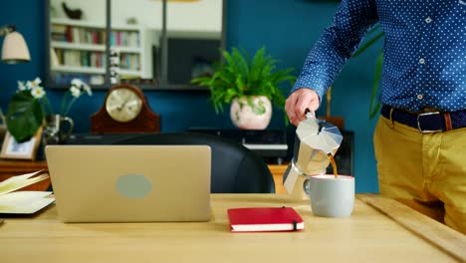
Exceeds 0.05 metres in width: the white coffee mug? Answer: Yes
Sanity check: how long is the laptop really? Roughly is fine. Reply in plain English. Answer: End to end, the laptop spans about 0.3 metres.
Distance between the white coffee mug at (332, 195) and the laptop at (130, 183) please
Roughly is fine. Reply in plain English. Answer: Going straight from the white coffee mug at (332, 195) to the laptop at (130, 183) covers 0.4 metres.
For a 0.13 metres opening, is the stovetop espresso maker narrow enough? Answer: Yes
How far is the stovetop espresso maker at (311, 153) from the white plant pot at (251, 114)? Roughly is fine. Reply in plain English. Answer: Measured point to point, the stovetop espresso maker at (311, 153) and the white plant pot at (251, 114) are 2.1 metres apart.
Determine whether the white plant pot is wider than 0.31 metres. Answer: No
